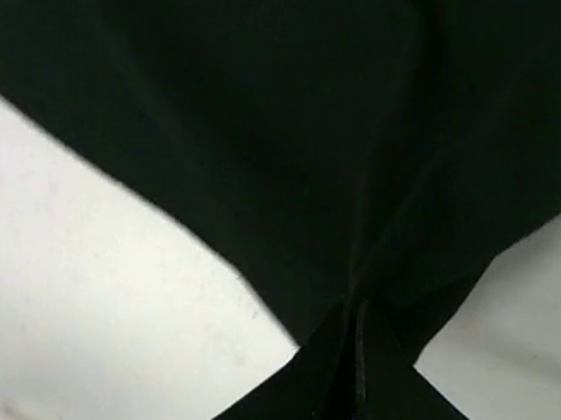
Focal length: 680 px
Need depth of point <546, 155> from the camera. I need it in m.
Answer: 0.172
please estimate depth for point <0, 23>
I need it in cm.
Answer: 38.6
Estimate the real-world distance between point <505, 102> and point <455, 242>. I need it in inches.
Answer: 1.6
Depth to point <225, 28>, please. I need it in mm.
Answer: 260
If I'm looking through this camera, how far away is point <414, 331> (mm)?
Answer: 192
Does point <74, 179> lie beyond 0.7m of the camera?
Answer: no
